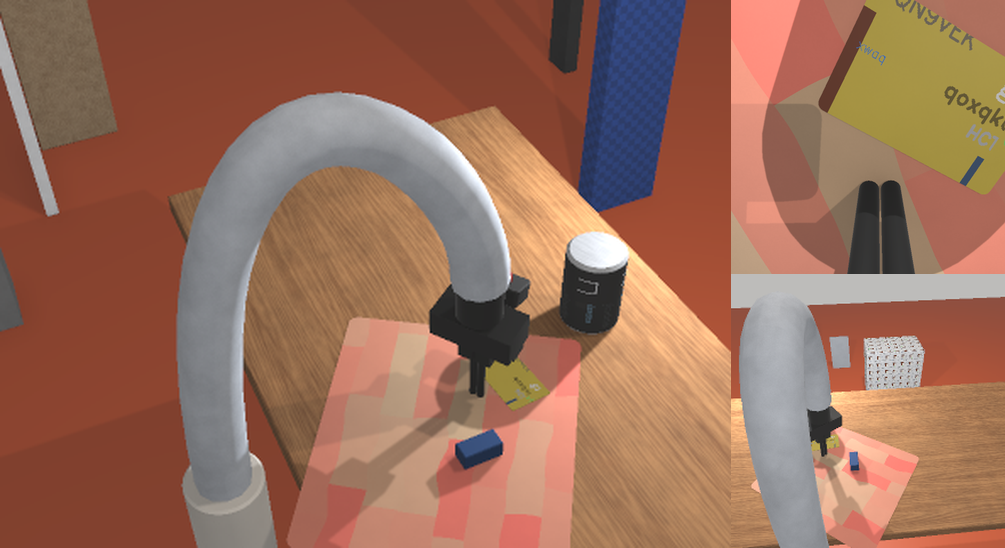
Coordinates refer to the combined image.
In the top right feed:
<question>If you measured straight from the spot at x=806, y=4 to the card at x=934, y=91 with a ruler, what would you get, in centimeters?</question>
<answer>5.9 cm</answer>
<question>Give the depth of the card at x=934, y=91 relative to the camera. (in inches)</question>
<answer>4.2 in</answer>
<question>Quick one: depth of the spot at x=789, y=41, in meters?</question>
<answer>0.107 m</answer>
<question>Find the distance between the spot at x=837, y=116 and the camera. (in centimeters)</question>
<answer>11.2 cm</answer>
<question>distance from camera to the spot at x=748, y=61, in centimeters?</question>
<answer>11.0 cm</answer>
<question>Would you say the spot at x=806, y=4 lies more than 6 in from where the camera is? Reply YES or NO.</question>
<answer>NO</answer>
